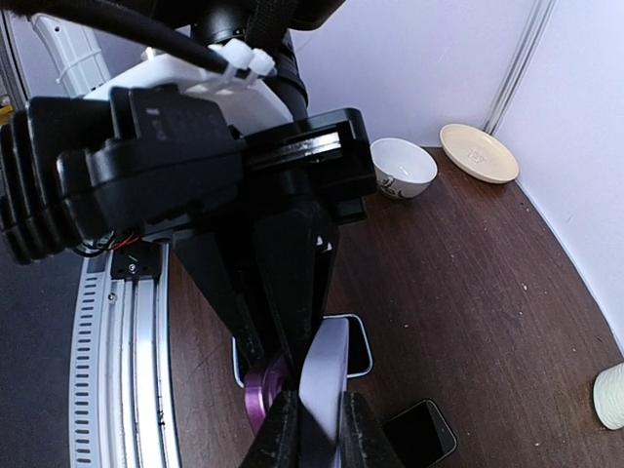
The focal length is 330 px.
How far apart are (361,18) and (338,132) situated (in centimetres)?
50.2

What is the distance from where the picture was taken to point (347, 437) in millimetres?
72

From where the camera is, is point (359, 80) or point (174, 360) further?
point (359, 80)

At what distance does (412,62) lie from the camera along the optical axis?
0.574 m

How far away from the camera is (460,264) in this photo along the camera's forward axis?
473 mm

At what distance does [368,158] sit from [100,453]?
375 millimetres

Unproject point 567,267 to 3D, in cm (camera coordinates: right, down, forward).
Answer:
(48.3, 6.9, 50.8)

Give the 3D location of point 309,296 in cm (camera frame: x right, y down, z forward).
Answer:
(-0.3, 2.2, 11.2)

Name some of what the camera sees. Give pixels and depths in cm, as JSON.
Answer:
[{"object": "phone", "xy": [327, 375], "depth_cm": 8.9}]

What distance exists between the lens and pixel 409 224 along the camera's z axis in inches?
20.18

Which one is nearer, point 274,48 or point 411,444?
point 274,48

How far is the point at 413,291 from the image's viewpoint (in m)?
0.433

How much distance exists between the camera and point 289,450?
65 millimetres

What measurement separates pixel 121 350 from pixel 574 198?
2.650 feet

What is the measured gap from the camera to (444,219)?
0.531 meters

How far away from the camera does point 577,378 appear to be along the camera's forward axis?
1.184 feet

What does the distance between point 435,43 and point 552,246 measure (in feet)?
1.505

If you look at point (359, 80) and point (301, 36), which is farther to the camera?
point (359, 80)
